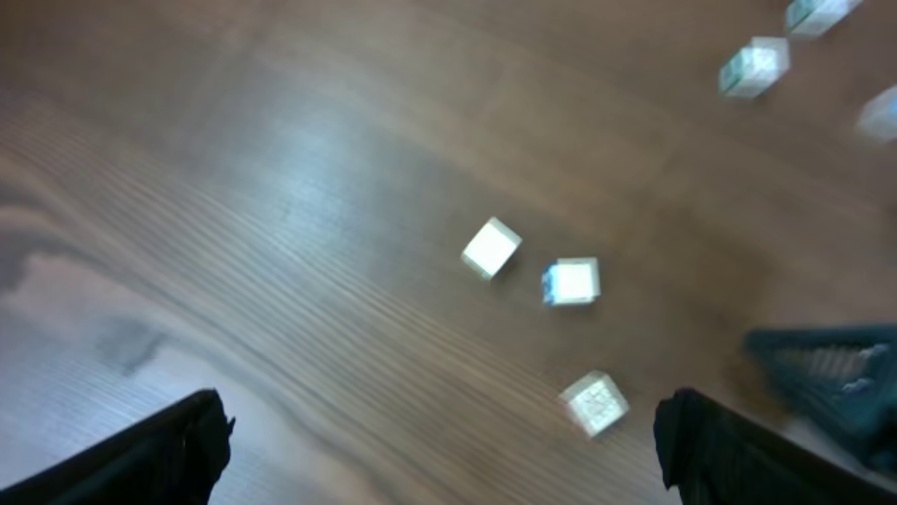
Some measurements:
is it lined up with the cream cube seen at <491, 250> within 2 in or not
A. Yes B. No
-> B. No
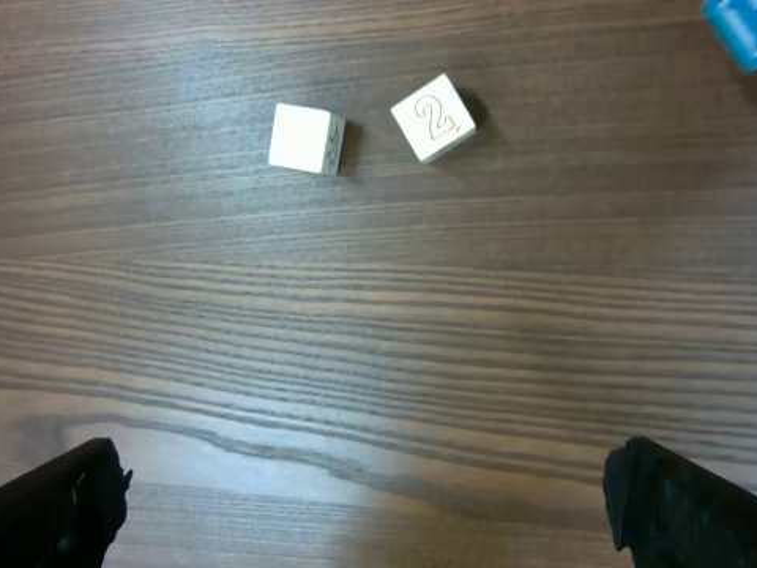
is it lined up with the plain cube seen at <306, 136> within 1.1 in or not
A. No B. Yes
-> A. No
